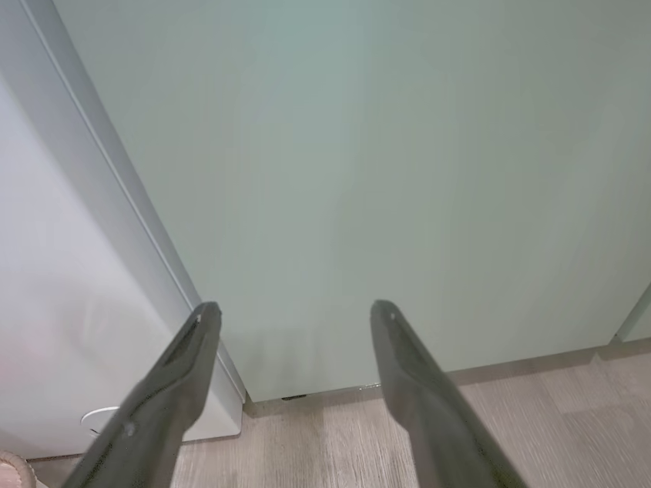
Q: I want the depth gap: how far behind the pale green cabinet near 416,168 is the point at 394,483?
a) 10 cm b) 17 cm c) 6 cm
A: b)
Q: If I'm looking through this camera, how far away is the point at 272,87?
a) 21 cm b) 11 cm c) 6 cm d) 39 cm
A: a)
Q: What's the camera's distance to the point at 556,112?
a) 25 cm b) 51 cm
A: a)
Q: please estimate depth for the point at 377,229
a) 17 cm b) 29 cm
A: b)
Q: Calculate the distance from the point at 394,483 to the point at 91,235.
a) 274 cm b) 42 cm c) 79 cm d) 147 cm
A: b)
